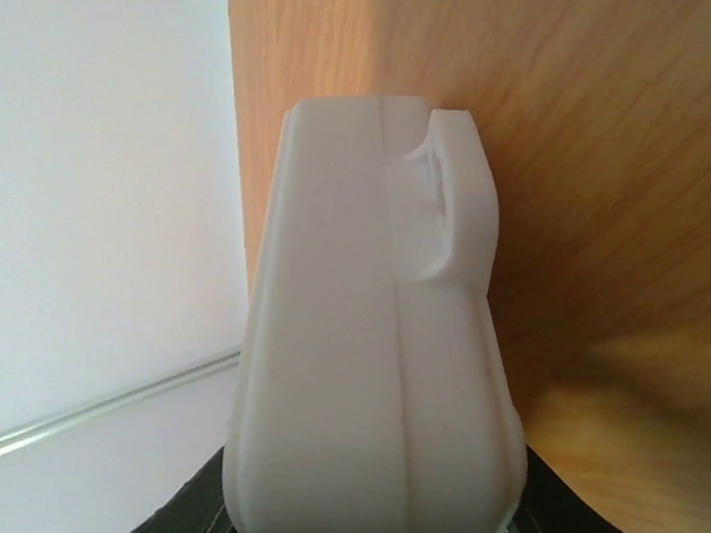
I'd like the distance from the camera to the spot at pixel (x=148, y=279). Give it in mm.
564 millimeters
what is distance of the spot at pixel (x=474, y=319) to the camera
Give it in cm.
6.6 centimeters
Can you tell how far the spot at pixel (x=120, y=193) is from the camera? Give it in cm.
40.5 centimeters
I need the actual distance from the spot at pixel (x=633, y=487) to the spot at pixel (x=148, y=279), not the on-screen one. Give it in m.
0.549 meters
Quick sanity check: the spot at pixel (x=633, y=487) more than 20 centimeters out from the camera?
no
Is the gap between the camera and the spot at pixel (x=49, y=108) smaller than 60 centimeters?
yes
